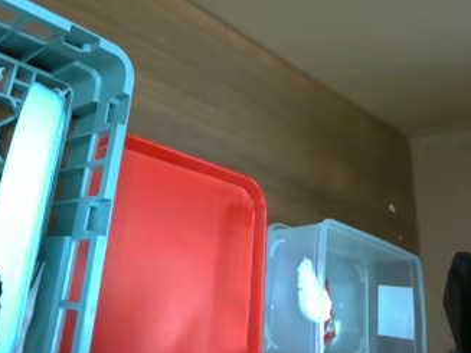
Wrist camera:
**Question:** the depth at the white label near (396, 296)? Give it in inches.
**Answer:** 30.4

**Question:** Does the white label near (396, 296) measure wider than 4.6 inches across? Yes or no?
**Answer:** No.

